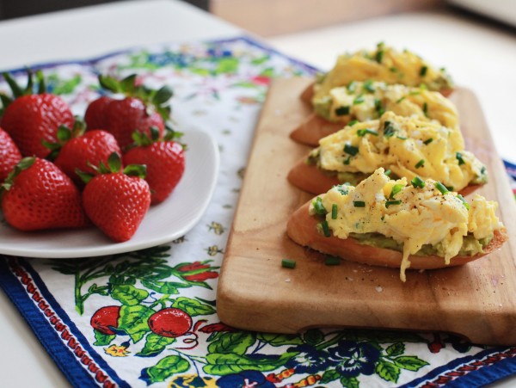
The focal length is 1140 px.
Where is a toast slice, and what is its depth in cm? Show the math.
Location: (367, 252)
Endpoints: (288, 235), (500, 247)
Span in the image = sqrt((500 - 288)^2 + (247 - 235)^2) = 212 px
Actual span ≈ 10.8 cm
Depth = focal length * actual span / span in the image = 1140 * 10.8 / 212 = 58.1 cm
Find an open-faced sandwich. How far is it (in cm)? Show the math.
Location: (398, 224)
Endpoints: (288, 220), (505, 230)
Span in the image = sqrt((505 - 288)^2 + (230 - 220)^2) = 217 px
Actual span ≈ 10.8 cm
Depth = focal length * actual span / span in the image = 1140 * 10.8 / 217 = 56.7 cm
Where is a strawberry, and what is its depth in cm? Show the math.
Location: (129, 109)
Endpoints: (85, 113), (168, 107)
Span in the image = sqrt((168 - 85)^2 + (113 - 107)^2) = 83 px
Actual span ≈ 5.0 cm
Depth = focal length * actual span / span in the image = 1140 * 5.0 / 83 = 68.7 cm
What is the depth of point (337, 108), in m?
0.723
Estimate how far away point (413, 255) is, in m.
0.567
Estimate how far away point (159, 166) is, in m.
0.642
